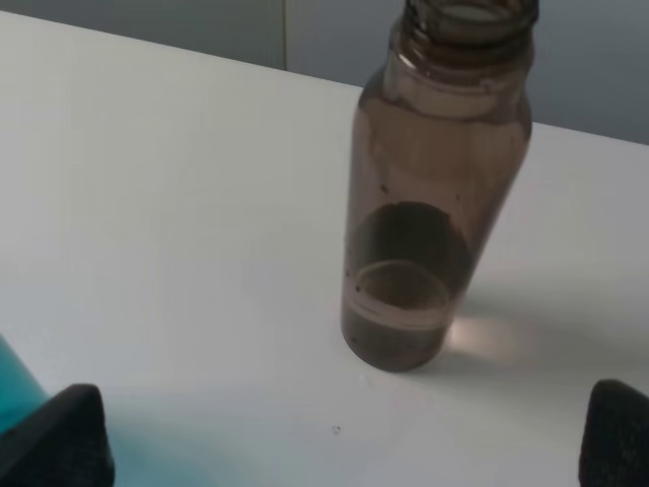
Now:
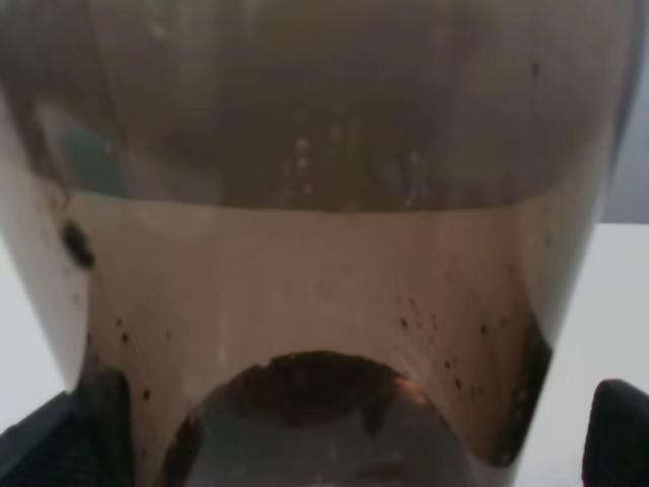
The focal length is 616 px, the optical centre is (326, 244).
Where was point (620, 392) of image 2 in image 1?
on the gripper
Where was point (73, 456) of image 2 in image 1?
on the gripper
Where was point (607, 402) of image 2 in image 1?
on the gripper
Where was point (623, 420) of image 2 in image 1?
on the gripper
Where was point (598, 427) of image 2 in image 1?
on the gripper
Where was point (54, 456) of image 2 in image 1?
on the gripper
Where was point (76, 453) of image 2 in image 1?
on the gripper
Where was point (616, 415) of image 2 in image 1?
on the gripper
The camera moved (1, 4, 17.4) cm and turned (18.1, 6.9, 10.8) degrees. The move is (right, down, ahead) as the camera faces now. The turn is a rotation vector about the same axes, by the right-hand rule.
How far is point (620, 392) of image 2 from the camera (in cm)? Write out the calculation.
In image 1: it moves with the camera, so can't triangulate
Depth by eye ≈ 11.0 cm
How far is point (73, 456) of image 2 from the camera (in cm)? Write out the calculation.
In image 1: it moves with the camera, so can't triangulate
Depth by eye ≈ 10.4 cm
